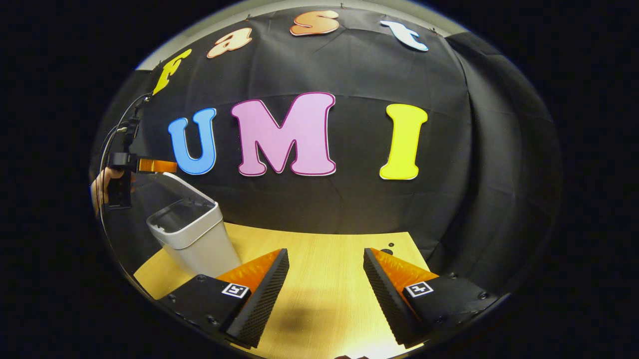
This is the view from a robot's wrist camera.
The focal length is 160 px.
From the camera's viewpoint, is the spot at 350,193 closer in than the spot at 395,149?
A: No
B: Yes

A

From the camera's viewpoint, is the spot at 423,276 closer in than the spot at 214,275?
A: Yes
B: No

A

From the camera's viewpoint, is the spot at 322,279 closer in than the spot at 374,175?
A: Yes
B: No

A

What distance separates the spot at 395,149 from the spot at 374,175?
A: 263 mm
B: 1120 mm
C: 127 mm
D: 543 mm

C

